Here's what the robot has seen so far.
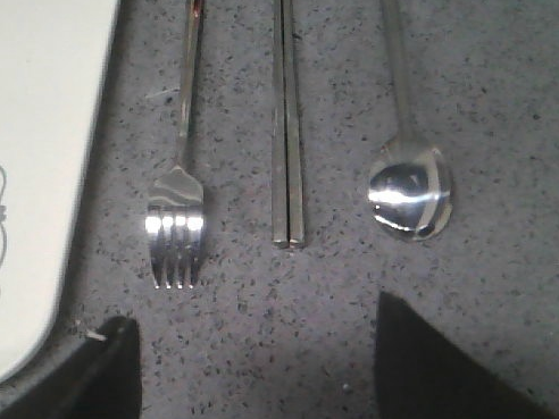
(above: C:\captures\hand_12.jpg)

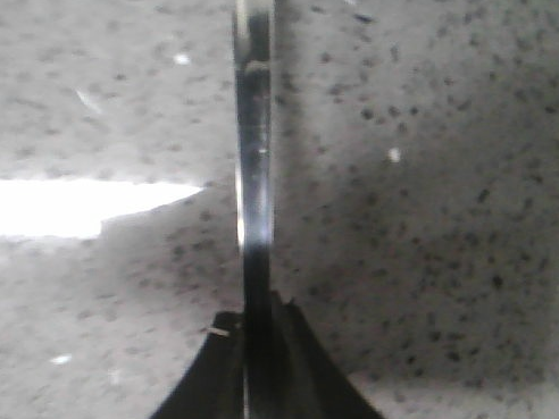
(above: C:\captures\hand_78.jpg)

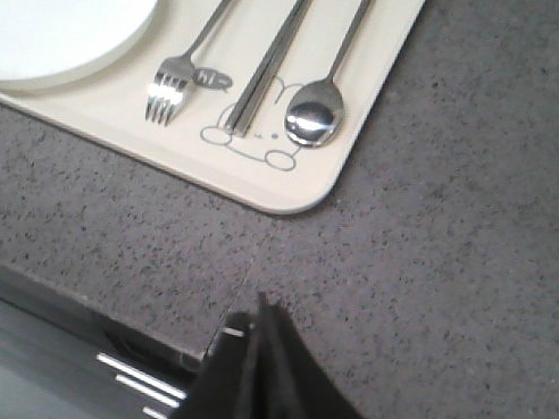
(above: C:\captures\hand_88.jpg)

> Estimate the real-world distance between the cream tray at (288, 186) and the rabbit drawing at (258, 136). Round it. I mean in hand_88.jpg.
4 centimeters.
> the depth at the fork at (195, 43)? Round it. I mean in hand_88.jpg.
40 centimeters.
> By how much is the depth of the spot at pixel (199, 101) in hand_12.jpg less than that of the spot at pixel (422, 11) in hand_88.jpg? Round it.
15 centimeters.
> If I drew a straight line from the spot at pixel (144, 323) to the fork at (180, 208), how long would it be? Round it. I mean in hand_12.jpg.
5 centimeters.
